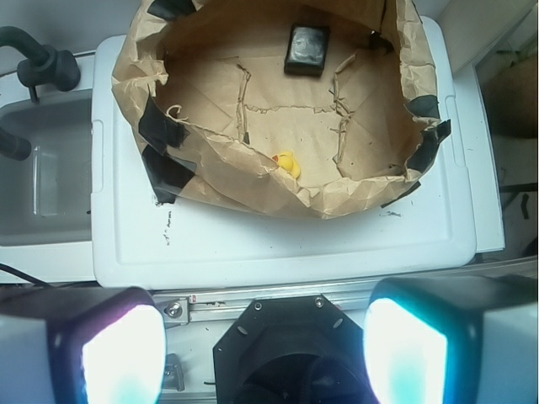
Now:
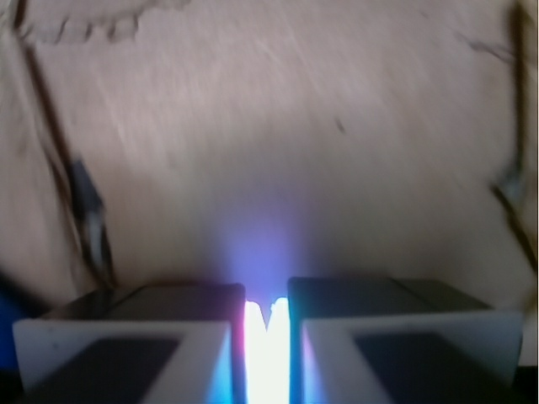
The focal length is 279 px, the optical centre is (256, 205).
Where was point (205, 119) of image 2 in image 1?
[265, 135]
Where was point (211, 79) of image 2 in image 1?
[268, 127]
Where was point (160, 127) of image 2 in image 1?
[254, 135]
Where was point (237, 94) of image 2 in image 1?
[273, 131]
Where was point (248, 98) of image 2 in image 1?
[276, 132]
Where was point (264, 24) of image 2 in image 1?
[282, 118]
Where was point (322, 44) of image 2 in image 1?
[294, 124]
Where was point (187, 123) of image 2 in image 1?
[260, 135]
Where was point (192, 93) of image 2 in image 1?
[263, 129]
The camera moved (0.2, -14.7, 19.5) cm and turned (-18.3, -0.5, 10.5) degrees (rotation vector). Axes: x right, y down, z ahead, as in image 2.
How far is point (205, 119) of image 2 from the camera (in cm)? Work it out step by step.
In image 1: (265, 135)
Lens distortion: small
With the camera's turn undone = (265, 135) rotated by (18.3, 0.5, -10.5) degrees = (245, 28)
Disparity in y = 28 - 119 = -91 px
Pixels from centre = 28 - 205 = -177 px
Depth = (focal length * move down - pixels from centre * move ahead) / disparity = (279 * (-14.7) - (-177) * 19.5) / (-91) = (-4101.3 - (-3451.5)) / (-91) = -649.8 / (-91) = 7.1 cm
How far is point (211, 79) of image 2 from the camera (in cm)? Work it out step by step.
In image 1: (268, 127)
Lens distortion: small
With the camera's turn undone = (268, 127) rotated by (18.3, 0.5, -10.5) degrees = (247, 17)
Disparity in y = 17 - 79 = -62 px
Pixels from centre = 17 - 205 = -188 px
Depth = (focal length * move down - pixels from centre * move ahead) / disparity = (279 * (-14.7) - (-188) * 19.5) / (-62) = (-4101.3 - (-3666)) / (-62) = -435.3 / (-62) = 7.0 cm
